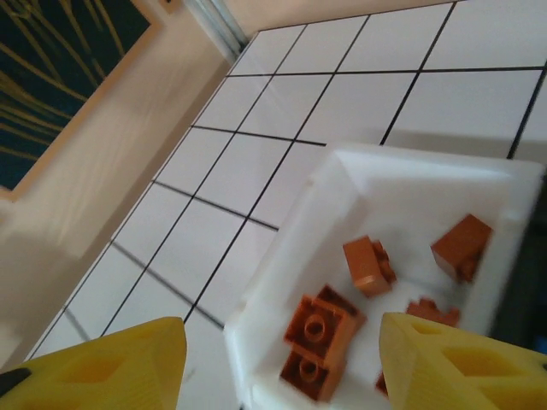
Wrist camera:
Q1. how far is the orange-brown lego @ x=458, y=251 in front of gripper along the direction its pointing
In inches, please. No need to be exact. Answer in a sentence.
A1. The orange-brown lego @ x=458, y=251 lies ahead of the gripper tips, along the gripper axis, by 4 inches.

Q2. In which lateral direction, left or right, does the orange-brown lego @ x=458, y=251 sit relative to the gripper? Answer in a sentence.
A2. To line up with the orange-brown lego @ x=458, y=251, the gripper must shift right.

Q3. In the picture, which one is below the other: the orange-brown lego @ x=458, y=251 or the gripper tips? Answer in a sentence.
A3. The gripper tips appear below the orange-brown lego @ x=458, y=251 in the picture.

